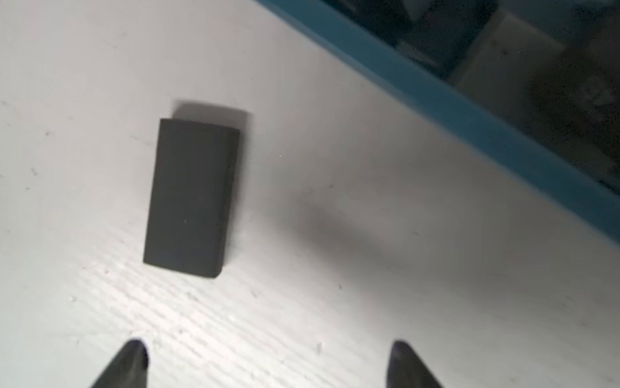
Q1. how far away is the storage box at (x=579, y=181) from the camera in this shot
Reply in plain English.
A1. It's 0.077 m away.

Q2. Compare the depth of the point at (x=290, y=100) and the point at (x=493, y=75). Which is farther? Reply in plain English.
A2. The farther one is the point at (x=290, y=100).

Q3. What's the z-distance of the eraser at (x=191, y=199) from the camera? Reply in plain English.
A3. Somewhere near 0.141 m.

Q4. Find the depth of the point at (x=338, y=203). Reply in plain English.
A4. Approximately 0.147 m.

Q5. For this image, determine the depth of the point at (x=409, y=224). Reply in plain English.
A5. Around 0.147 m.

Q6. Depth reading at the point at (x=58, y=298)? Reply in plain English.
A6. I'd say 0.159 m.

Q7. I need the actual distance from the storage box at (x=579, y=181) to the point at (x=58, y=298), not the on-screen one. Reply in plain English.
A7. They're about 0.161 m apart.

